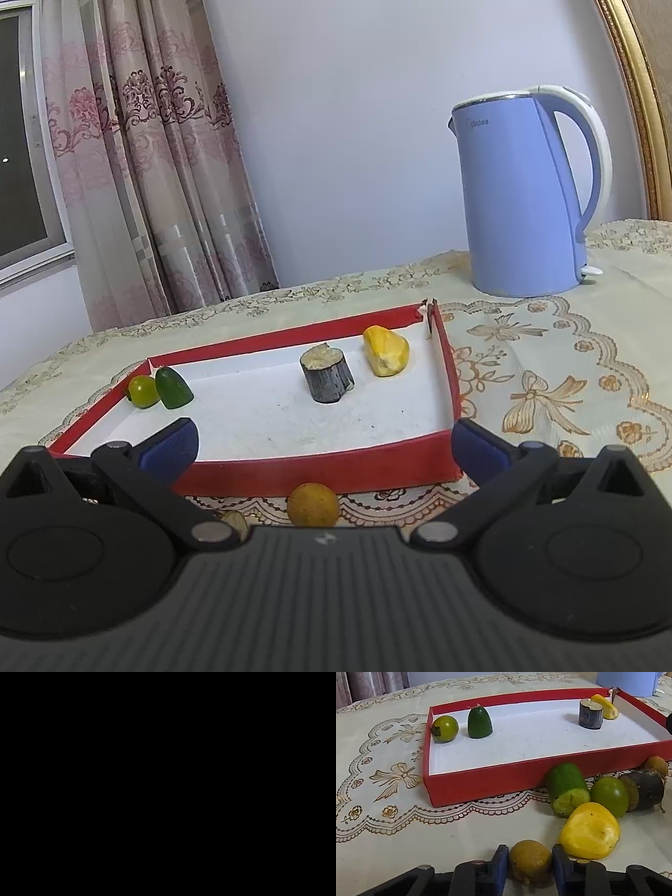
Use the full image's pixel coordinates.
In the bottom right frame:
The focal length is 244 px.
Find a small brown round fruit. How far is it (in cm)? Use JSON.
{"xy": [530, 862], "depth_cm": 13.5}
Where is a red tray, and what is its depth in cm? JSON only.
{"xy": [499, 783], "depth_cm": 21.0}
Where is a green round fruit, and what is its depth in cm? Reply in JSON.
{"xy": [610, 795], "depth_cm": 18.9}
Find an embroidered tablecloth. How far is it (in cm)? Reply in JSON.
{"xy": [369, 823], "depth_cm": 19.1}
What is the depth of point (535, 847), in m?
0.141
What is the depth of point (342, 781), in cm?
24.1
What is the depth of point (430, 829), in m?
0.190
